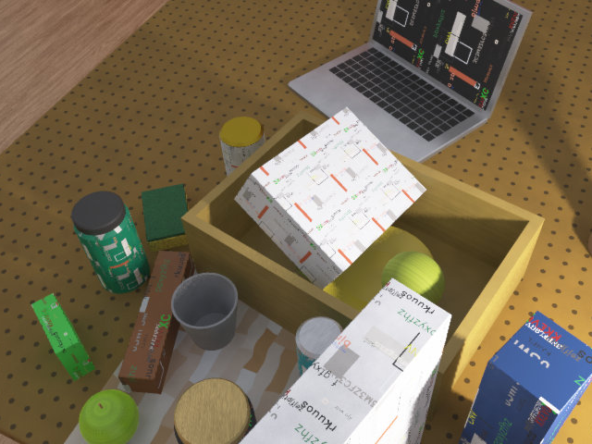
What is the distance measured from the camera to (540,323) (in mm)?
573

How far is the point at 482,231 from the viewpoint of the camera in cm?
85.1

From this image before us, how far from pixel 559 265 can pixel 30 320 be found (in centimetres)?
73.9

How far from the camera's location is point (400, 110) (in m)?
1.10

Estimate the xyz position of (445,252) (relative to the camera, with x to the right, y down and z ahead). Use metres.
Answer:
(0.214, 0.044, 0.905)

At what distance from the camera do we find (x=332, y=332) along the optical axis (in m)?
0.68

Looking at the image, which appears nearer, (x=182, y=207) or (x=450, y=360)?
(x=450, y=360)

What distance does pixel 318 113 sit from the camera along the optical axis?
112.8cm

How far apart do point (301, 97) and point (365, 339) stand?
2.359 feet

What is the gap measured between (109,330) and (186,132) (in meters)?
0.40

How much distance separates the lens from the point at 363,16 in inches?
52.22

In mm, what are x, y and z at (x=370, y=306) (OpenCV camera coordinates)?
(63, 71, 532)

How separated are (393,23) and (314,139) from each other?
1.567ft

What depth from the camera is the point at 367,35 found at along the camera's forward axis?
4.196 ft

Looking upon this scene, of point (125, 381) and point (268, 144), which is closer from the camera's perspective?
point (125, 381)

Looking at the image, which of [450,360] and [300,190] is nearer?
[450,360]

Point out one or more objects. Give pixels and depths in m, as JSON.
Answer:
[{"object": "laptop", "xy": [422, 72], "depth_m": 1.161}, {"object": "jar", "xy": [110, 241], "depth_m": 0.805}, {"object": "sponge", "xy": [165, 216], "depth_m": 0.944}, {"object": "cup", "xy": [206, 309], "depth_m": 0.852}]

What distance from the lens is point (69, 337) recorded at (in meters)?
0.77
